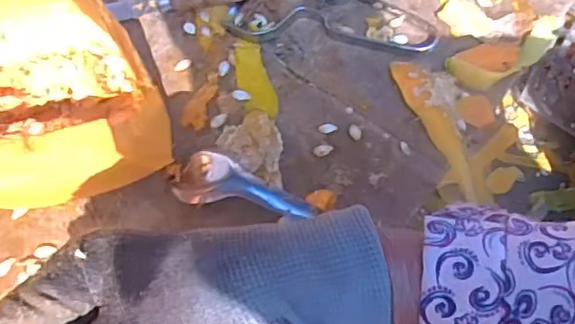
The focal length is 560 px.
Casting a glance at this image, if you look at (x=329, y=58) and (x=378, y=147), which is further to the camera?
(x=329, y=58)

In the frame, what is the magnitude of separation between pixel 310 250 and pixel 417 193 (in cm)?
15.9

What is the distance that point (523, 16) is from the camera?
0.381 m

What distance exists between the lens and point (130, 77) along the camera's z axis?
0.360 m

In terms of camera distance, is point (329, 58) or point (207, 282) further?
point (329, 58)

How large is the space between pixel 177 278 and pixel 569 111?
0.566 metres

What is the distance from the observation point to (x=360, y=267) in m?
0.187

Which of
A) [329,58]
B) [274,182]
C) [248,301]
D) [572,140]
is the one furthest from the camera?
[572,140]

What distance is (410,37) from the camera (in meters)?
0.384

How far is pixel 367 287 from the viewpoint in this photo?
186 millimetres

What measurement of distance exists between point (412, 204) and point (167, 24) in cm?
22.6

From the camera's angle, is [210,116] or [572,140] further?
[572,140]

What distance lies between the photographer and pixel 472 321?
18.4 cm

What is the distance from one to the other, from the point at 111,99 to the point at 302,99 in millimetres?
116

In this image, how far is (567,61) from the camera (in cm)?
57.4

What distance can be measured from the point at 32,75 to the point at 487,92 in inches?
10.95

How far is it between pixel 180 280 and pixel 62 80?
0.212 m

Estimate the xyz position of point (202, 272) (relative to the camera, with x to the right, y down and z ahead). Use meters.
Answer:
(-0.026, 0.035, 0.187)

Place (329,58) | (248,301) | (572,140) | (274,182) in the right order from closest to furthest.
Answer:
(248,301), (274,182), (329,58), (572,140)

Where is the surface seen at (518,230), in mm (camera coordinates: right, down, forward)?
(83, 25, 195)

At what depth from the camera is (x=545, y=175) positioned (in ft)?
2.076

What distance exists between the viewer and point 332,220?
0.195m

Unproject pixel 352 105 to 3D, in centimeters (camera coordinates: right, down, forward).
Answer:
(4.3, -3.7, 36.6)
